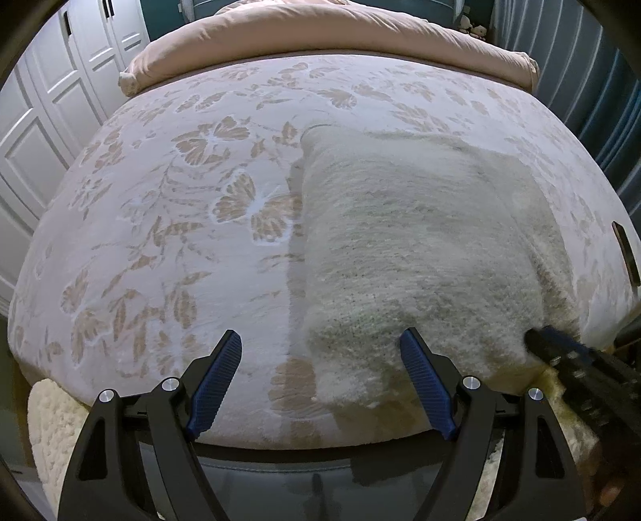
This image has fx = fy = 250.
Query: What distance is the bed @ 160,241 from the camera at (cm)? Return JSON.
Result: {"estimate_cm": 21.7}
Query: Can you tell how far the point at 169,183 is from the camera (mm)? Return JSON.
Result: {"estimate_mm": 259}
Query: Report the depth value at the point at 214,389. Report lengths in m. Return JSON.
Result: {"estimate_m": 0.077}
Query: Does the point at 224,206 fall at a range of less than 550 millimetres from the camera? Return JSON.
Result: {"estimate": true}
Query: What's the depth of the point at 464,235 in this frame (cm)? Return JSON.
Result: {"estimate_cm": 14.6}
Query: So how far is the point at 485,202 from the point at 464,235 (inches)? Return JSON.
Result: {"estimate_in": 2.0}
